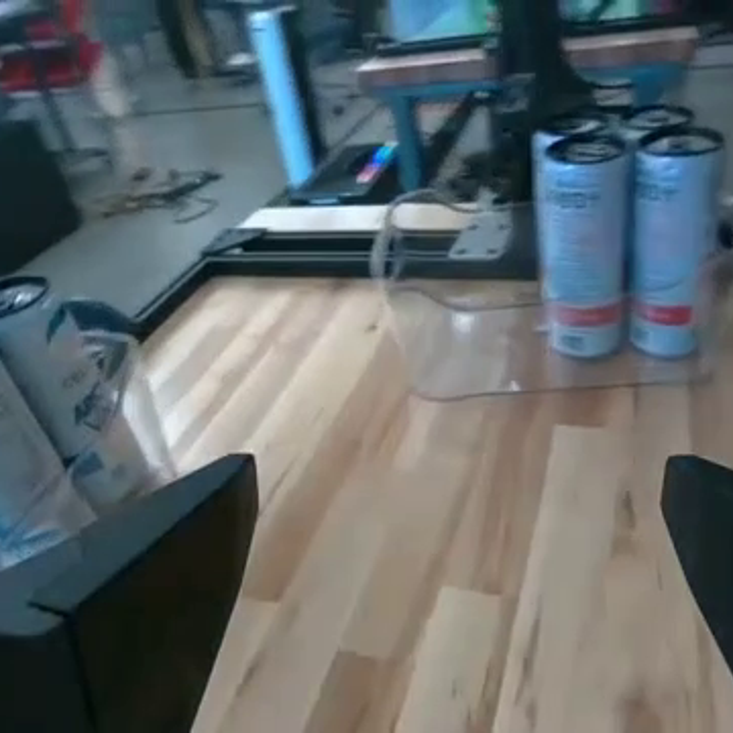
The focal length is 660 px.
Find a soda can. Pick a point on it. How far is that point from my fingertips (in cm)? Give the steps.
Where the fingertips would meet: at (470, 487), depth ≈ 11.0 cm
Soda can: at (683, 153), depth ≈ 41.3 cm
Ahead = object depth − fingertip depth = 41.3 − 11.0 = 30.3 cm
Right of the fingertips ≈ 16.2 cm
Down from the fingertips ≈ -15.6 cm
Straight-line distance = √(ahead² + right² + down²) = √(30.3² + 16.2² + (-15.6)²) = 37.7 cm
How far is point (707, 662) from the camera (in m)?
0.311
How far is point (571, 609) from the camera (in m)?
0.345
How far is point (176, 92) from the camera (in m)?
4.735
